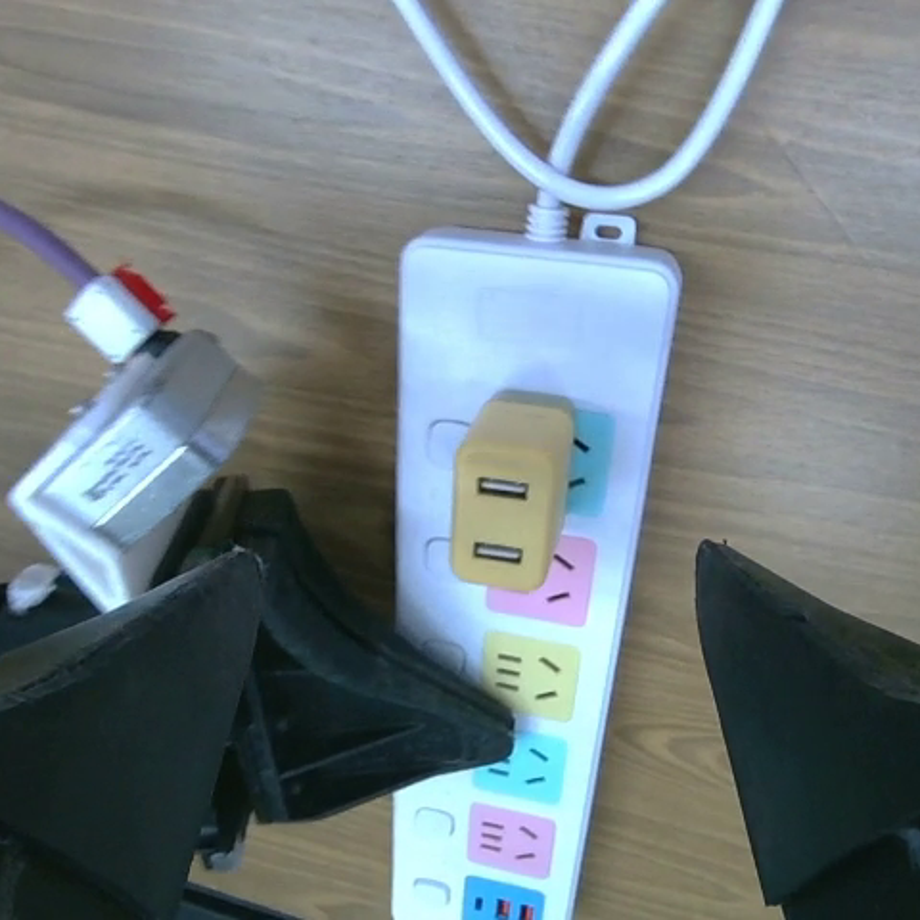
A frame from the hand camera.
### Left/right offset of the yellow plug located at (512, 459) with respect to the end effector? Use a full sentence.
The left/right displacement of the yellow plug located at (512, 459) relative to the tool tip is 0.008 meters to the right.

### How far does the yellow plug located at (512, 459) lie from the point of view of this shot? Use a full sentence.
Measured from the camera, the yellow plug located at (512, 459) is 0.181 meters away.

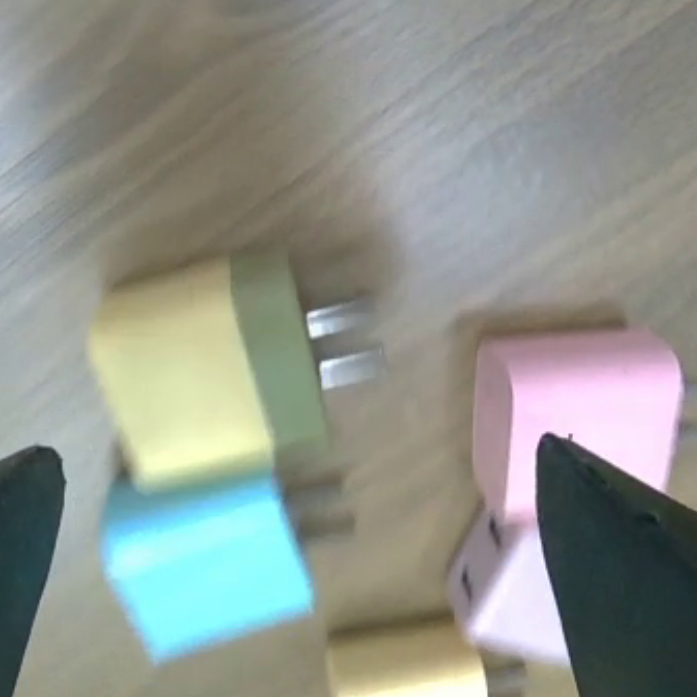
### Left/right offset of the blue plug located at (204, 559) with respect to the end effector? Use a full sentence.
The left/right displacement of the blue plug located at (204, 559) relative to the tool tip is 0.023 meters to the left.

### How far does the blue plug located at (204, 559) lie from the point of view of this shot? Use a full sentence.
Measured from the camera, the blue plug located at (204, 559) is 0.189 meters away.

